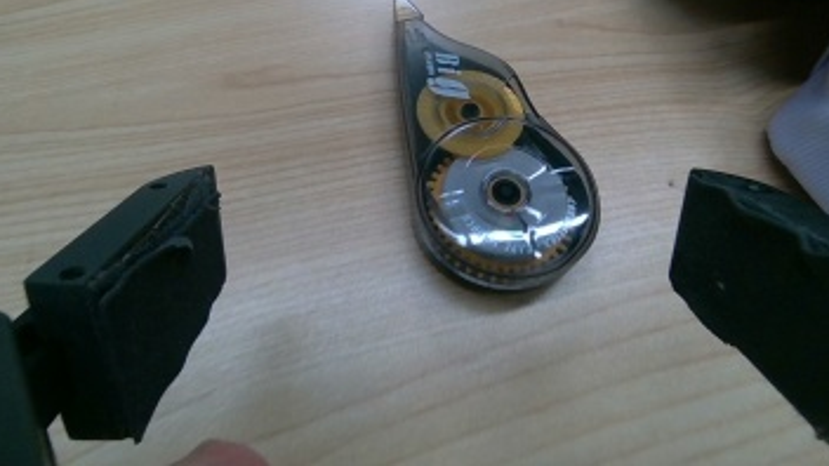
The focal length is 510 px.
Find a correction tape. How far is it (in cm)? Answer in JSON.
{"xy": [500, 177], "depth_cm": 13.7}
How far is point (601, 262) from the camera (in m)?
0.143
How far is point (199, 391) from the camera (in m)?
0.122
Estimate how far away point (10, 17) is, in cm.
17.2
